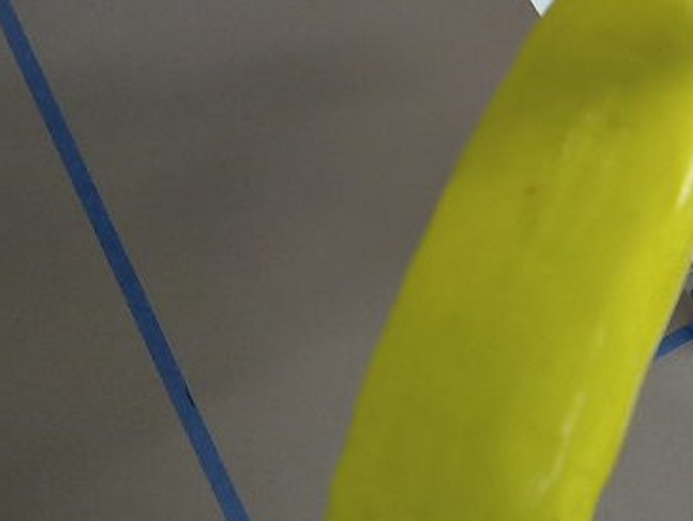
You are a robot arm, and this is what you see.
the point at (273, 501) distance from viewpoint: 15.6 in
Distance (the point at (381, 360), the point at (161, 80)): 14.3 in
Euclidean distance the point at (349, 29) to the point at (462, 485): 18.5 in
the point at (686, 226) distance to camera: 4.8 in
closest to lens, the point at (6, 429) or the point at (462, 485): The point at (462, 485)
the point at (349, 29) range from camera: 21.7 in
